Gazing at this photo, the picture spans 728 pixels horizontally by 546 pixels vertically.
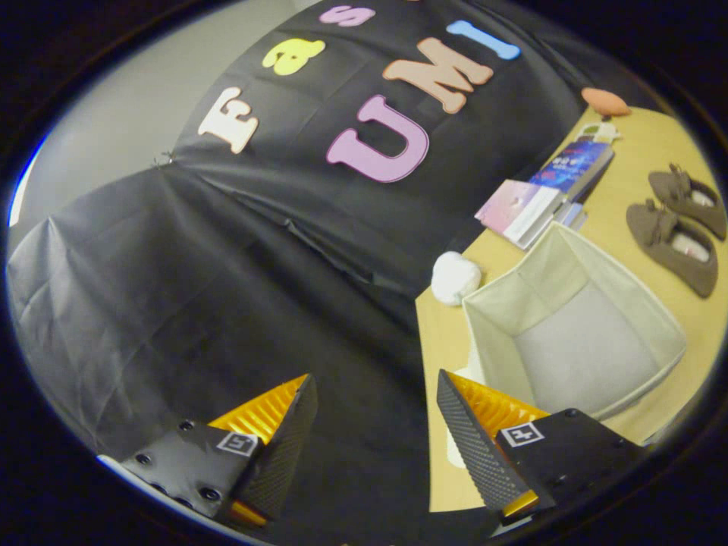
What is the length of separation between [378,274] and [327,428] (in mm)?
704

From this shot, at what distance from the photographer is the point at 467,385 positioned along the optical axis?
4.30 inches

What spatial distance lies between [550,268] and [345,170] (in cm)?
73.0

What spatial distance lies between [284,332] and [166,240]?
0.54 m

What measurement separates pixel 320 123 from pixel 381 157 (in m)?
0.26

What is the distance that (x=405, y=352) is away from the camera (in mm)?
906

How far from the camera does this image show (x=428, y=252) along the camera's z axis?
37.62 inches

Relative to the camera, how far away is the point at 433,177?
30.89 inches

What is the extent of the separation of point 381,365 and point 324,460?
42.5cm

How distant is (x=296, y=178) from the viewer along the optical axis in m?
0.82

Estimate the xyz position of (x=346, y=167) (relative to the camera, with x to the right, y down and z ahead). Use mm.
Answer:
(-65, -419, 794)

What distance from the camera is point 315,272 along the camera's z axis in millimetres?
884

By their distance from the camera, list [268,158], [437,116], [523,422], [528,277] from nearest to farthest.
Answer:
[523,422], [528,277], [437,116], [268,158]

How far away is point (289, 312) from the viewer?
743mm

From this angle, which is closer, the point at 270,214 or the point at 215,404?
the point at 215,404

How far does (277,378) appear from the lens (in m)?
0.61

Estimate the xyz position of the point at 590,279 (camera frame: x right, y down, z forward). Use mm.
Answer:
(370, 7, 282)

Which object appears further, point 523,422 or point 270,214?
point 270,214

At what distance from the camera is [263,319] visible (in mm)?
690

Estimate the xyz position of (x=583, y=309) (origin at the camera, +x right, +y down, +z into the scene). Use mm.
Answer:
(355, 64, 282)

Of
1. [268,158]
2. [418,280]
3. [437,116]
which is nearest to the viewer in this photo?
[437,116]

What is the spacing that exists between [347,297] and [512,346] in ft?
2.06

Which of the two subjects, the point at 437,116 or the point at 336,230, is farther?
the point at 336,230
